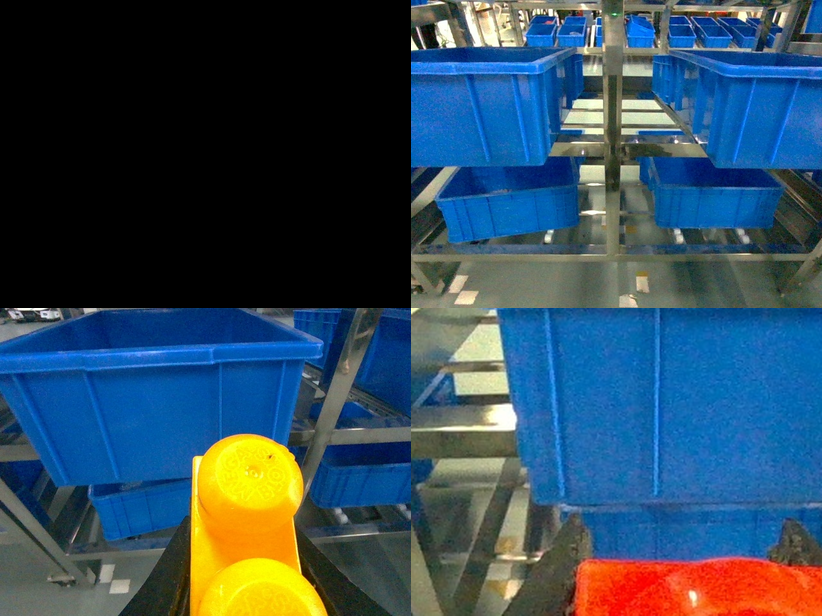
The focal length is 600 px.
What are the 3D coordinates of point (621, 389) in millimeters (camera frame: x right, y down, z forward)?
(4, -48, 387)

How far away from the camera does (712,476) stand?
1.397ft

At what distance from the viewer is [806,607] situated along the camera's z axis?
0.069 m

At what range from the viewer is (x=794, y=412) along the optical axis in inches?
15.52

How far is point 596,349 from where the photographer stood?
370 millimetres

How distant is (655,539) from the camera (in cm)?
89.9

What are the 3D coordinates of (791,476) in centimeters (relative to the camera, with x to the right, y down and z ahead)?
(12.5, 1.0, 42.5)

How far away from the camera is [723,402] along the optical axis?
0.391 m

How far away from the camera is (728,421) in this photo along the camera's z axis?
40.0 cm

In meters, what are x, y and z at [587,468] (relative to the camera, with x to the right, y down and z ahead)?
(-0.020, 0.004, 0.426)

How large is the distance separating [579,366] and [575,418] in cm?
4.0

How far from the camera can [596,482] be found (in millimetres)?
433

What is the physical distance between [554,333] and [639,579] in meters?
0.309

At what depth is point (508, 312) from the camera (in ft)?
1.175

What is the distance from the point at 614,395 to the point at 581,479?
0.242ft
